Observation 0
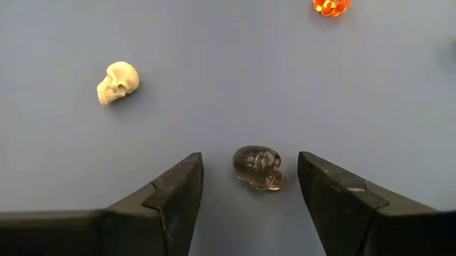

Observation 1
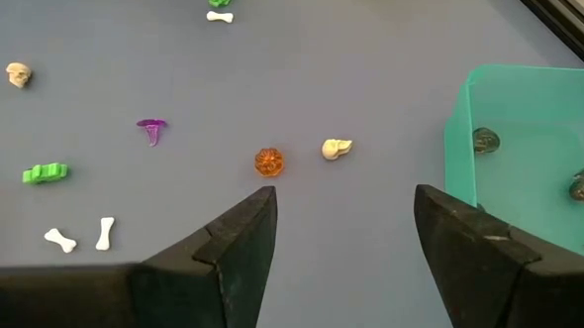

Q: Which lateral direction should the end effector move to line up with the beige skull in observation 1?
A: left
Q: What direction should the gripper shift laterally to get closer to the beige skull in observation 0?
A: left
